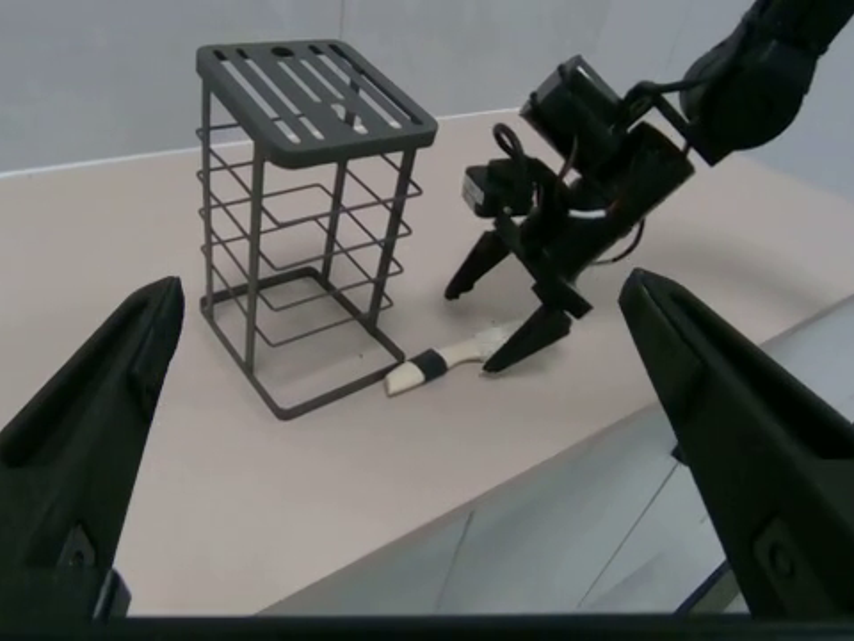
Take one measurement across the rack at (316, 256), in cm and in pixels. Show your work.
Real span ≈ 25.9 cm
Edge pixels: (316, 41), (316, 406)
Apparent span = 406 − 41 = 365 px
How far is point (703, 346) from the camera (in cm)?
10.1
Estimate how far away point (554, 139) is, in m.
0.432
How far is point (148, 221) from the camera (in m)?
0.605
